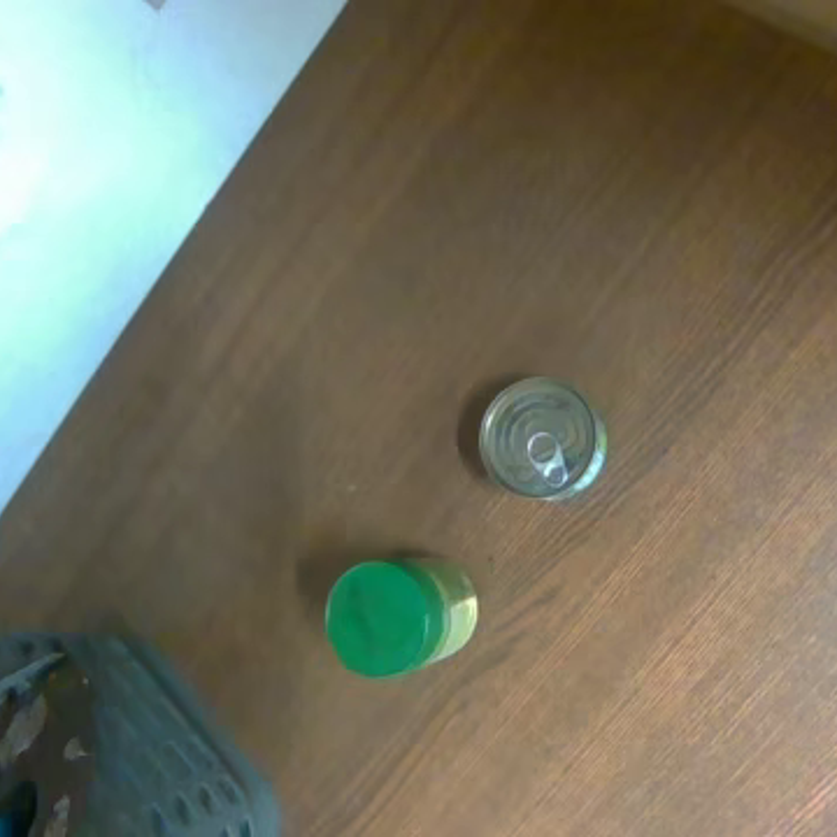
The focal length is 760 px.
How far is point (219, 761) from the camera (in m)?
0.512
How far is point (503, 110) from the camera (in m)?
0.541
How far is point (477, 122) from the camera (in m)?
0.546
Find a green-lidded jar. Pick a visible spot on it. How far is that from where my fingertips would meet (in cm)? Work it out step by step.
Where the fingertips would meet: pixel (486, 693), depth ≈ 9.5 cm
Green-lidded jar: pixel (398, 612), depth ≈ 42.3 cm
Ahead = object depth − fingertip depth = 42.3 − 9.5 = 32.8 cm
Right of the fingertips ≈ -5.0 cm
Down from the fingertips ≈ 7.6 cm
Total distance = √(ahead² + right² + down²) = √(32.8² + (-5.0)² + 7.6²) = 34.0 cm
